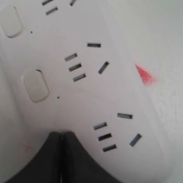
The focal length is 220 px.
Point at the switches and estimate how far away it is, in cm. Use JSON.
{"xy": [36, 85], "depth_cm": 13.7}
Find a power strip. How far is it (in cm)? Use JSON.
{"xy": [96, 94], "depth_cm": 13.0}
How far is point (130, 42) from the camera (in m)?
0.134
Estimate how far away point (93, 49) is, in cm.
13.1
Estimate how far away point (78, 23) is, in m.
0.133
